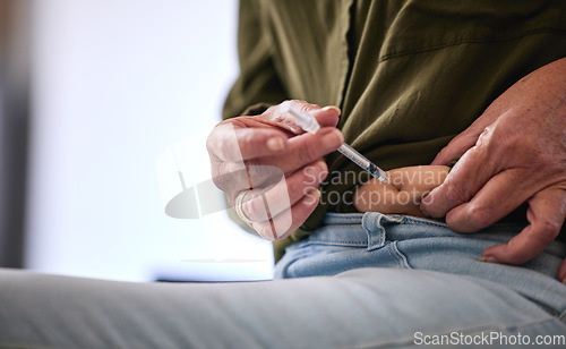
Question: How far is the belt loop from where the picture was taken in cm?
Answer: approx. 71.7 cm

